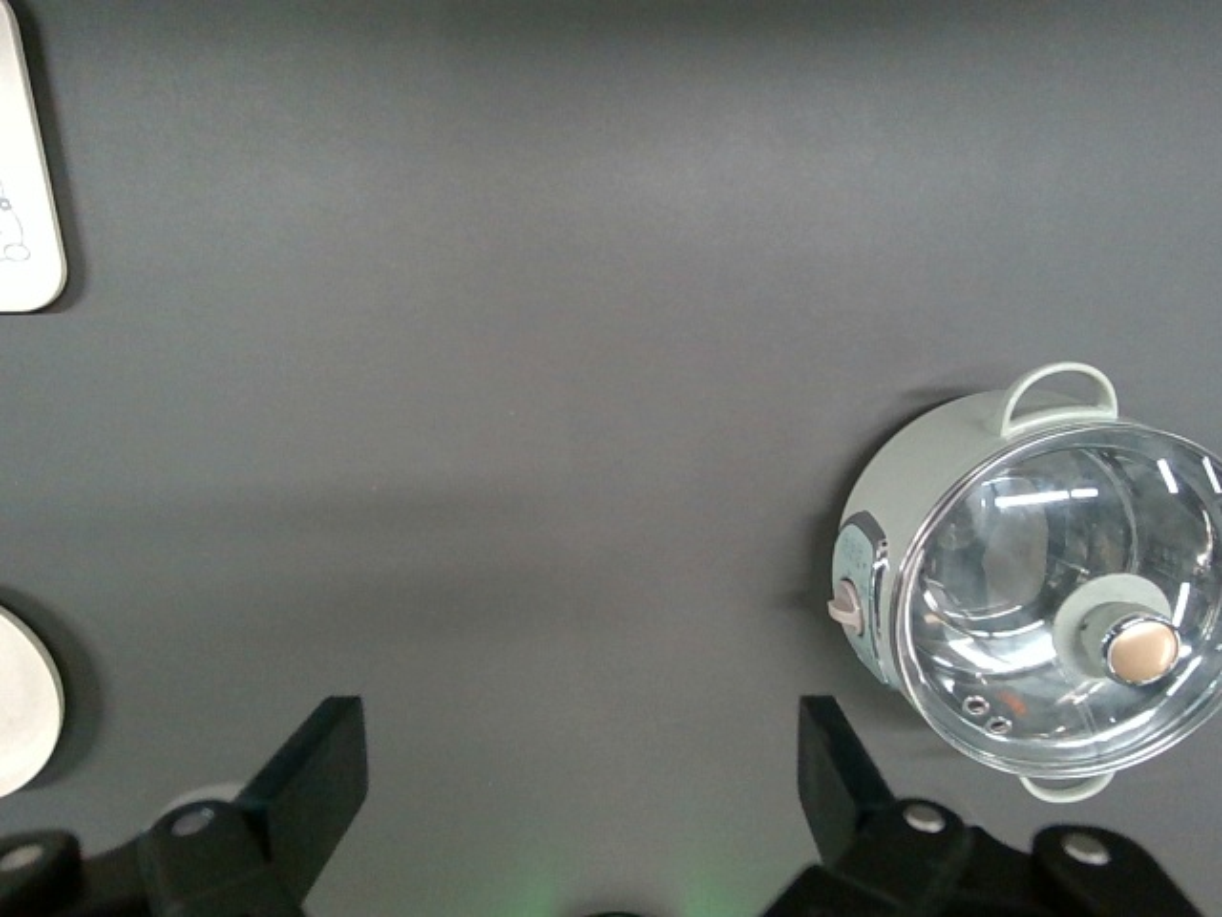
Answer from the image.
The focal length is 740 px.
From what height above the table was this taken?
Around 55.5cm.

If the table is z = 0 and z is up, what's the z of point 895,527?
Around 9.2cm.

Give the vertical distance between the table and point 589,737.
Around 0.0cm.

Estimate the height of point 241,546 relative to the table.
Around 0.0cm.

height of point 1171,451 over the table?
Around 10.4cm.

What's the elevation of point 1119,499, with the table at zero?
Around 7.5cm.

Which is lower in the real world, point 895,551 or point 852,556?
Point 852,556.

